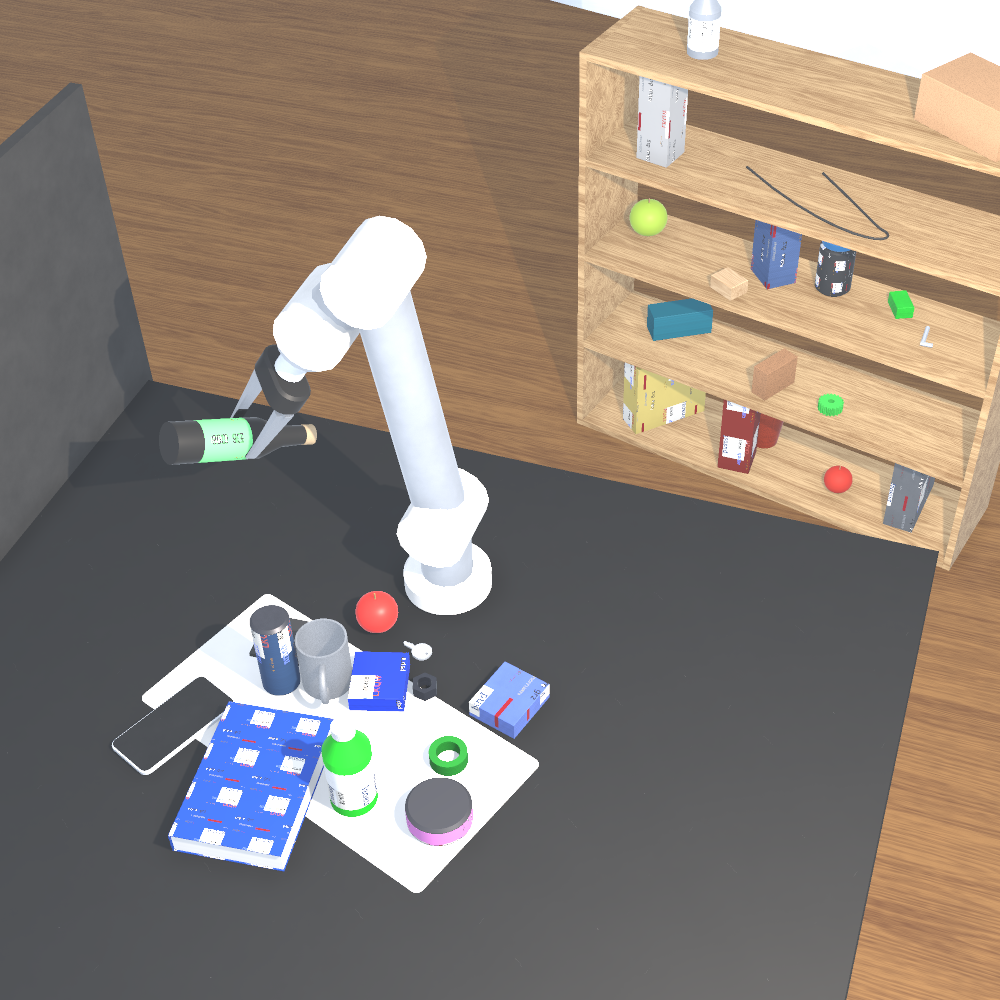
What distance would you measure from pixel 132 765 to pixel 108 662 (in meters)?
0.196

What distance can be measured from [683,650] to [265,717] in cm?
58.4

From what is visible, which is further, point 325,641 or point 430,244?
point 430,244

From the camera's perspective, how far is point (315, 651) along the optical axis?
2.105m

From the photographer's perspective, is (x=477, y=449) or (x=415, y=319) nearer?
(x=415, y=319)

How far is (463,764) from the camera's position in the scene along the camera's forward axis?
6.496 ft

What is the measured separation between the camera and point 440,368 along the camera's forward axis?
11.991 feet

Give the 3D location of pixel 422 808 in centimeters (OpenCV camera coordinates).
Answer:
(-9.7, 38.7, 190.4)

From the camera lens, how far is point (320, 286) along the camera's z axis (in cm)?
185.1

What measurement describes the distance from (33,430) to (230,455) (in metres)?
0.368

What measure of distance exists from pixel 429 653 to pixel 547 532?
29.4 centimetres

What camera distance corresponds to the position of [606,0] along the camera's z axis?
4934mm

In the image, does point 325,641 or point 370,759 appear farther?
point 325,641

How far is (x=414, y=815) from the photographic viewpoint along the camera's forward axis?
6.222 ft

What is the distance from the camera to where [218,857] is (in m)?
1.900

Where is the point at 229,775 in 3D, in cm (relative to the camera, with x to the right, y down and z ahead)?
(-34.8, 35.4, 195.1)

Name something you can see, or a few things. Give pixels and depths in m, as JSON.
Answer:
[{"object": "box", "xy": [509, 699], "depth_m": 2.034}, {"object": "bottle", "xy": [224, 439], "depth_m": 2.122}]

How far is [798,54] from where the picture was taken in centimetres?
282.7
